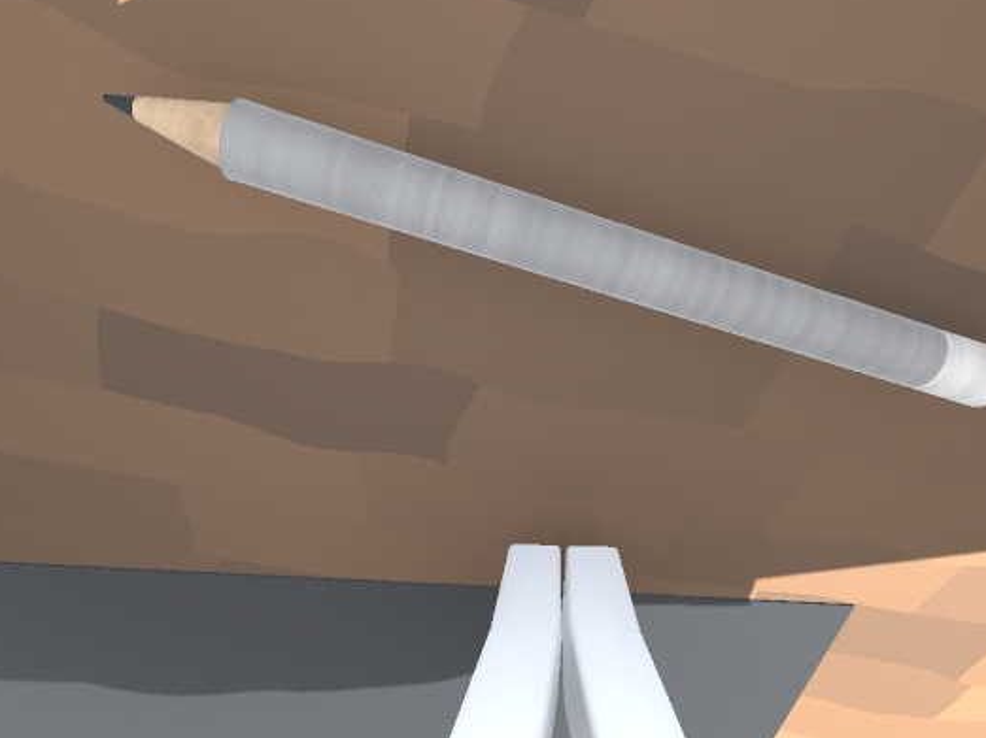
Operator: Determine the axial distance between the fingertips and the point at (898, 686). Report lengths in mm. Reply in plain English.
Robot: To be level with the point at (898, 686), the gripper must still advance 5 millimetres.
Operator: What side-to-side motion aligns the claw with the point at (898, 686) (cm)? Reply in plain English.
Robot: Taken left-right from the claw, the point at (898, 686) is located 8.0 centimetres to the right.
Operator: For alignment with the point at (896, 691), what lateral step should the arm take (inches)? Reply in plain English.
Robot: Lining my fingers up with the point at (896, 691) takes a sideways move of 3.2 inches to the right.
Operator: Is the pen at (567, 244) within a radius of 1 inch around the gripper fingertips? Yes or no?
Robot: no
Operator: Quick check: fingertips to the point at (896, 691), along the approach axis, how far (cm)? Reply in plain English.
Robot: The along-axis distance from the fingertips to the point at (896, 691) works out to 0.5 centimetres.
